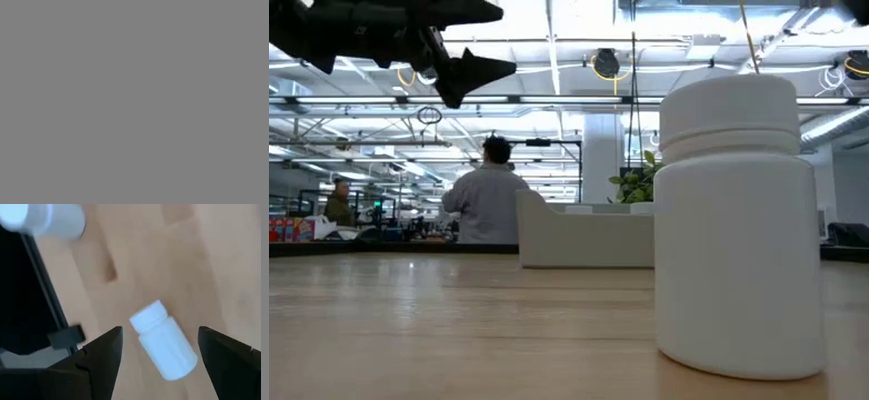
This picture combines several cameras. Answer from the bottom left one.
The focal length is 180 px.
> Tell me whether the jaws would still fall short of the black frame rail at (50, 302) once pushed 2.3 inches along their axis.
yes
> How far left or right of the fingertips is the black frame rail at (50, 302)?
That's 0.130 meters left.
